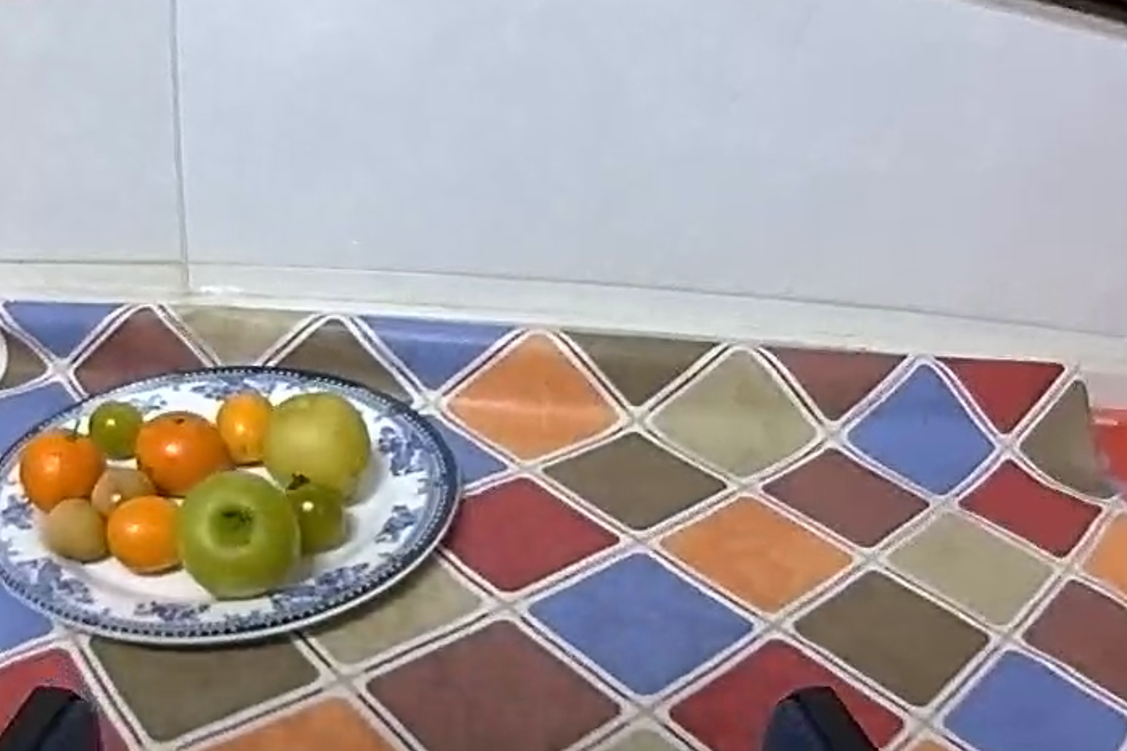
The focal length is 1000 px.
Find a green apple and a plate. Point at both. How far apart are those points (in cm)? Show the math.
Green apple: at (234, 529), depth ≈ 36.9 cm
Plate: at (403, 500), depth ≈ 43.9 cm
Difference in the image plane ≈ 6.2 cm
Depth difference = 43.9 - 36.9 = 7.0 cm
Distance = √(difference in the image plane² + depth difference²) = √(6.2² + 7.0²) = 9.4 cm
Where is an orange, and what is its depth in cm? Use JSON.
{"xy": [179, 448], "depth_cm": 43.7}
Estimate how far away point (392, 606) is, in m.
0.39
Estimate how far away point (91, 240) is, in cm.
55.5
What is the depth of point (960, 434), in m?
0.50
